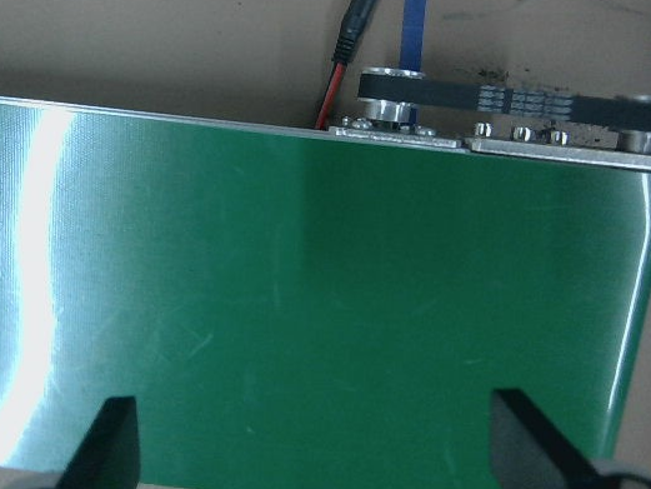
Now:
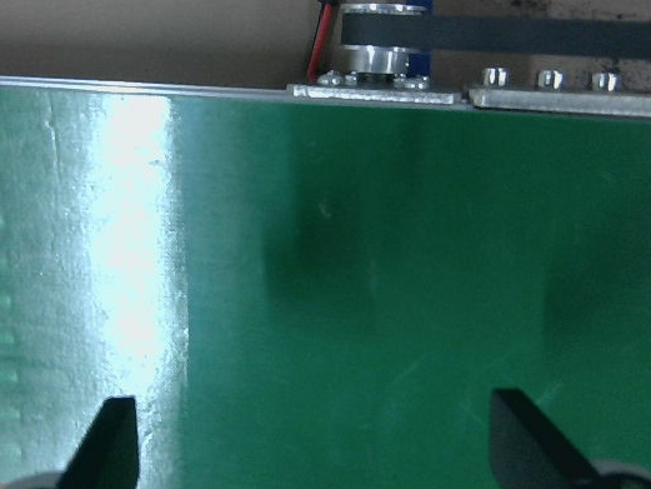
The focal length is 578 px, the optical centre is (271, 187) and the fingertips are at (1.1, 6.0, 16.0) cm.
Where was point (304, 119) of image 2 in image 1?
[339, 153]
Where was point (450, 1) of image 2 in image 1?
[432, 69]
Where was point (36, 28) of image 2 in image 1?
[76, 63]
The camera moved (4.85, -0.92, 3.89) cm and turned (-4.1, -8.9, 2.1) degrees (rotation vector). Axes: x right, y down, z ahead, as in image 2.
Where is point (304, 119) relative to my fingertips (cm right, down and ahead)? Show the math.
Same point in image 1: (339, 153)
Lens distortion: small
Corrected for the turn = (339, 153) rotated by (4.1, 8.9, -2.1) degrees = (431, 105)
Disparity in x = 431 - 304 = 127 px
Pixels from centre = 431 - 271 = 160 px
Depth = (focal length * move right - pixels from centre * move ahead) / disparity = (578 * 4.85 - 160 * 3.89) / 127 = (2803.3 - 622.4) / 127 = 2180.9 / 127 = 17.2 cm
Right of the camera = (x - centre x) * depth / focal length = (304 - 271) * 17.2 / 578 = 1.0 cm
Down from the camera = (y - centre y) * depth / focal length = (119 - 187) * 17.2 / 578 = -2.0 cm
From the fingertips = (right, down, depth) - fingertips = (1.0, -2.0, 17.2) - (1.1, 6.0, 16.0) = (-0.1, -8.0, 1.2) cm
Would the fingertips close on that exact spot? no
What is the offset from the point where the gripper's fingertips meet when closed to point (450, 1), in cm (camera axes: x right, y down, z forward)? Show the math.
Same point in image 1: (432, 69)
Lens distortion: small
Corrected for the turn = (432, 69) rotated by (4.1, 8.9, -2.1) degrees = (532, 9)
Disparity in x = 532 - 450 = 82 px
Pixels from centre = 532 - 271 = 261 px
Depth = (focal length * move right - pixels from centre * move ahead) / disparity = (578 * 4.85 - 261 * 3.89) / 82 = (2803.3 - 1015.29) / 82 = 1788.01 / 82 = 21.8 cm
Right of the camera = (x - centre x) * depth / focal length = (450 - 271) * 21.8 / 578 = 6.8 cm
Down from the camera = (y - centre y) * depth / focal length = (1 - 187) * 21.8 / 578 = -7.0 cm
From the fingertips = (right, down, depth) - fingertips = (6.8, -7.0, 21.8) - (1.1, 6.0, 16.0) = (5.7, -13.0, 5.8) cm
Would the fingertips close on that exact spot? no
